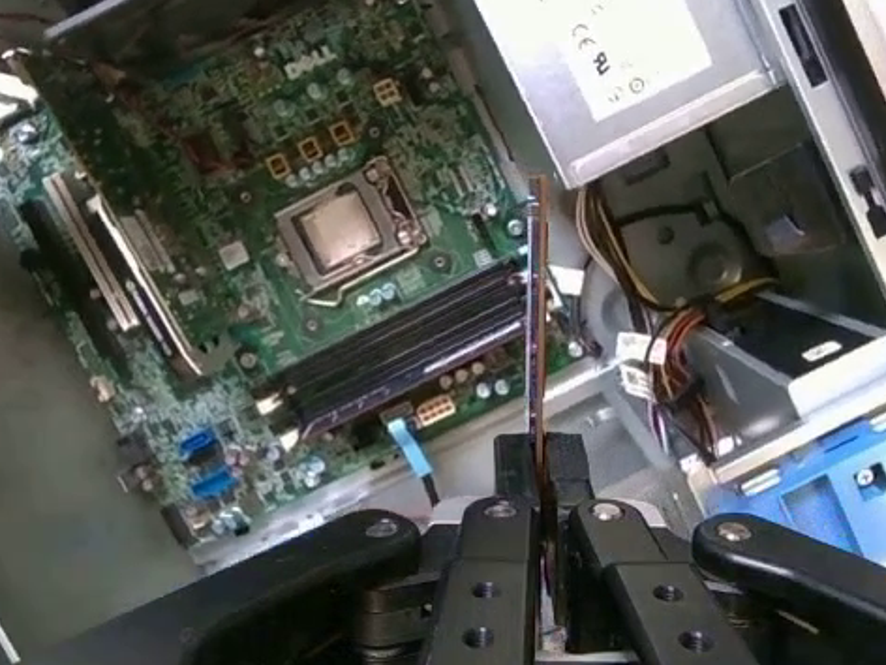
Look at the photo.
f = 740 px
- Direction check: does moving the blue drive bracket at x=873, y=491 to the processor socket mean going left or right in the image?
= left
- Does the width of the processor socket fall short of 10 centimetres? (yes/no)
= Yes.
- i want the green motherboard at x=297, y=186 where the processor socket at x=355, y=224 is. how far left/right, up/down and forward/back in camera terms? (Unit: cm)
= right: 3.1, then down: 2.0, then back: 0.2
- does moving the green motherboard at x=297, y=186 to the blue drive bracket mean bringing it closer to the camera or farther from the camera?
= closer
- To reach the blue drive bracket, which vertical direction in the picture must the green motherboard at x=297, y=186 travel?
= down
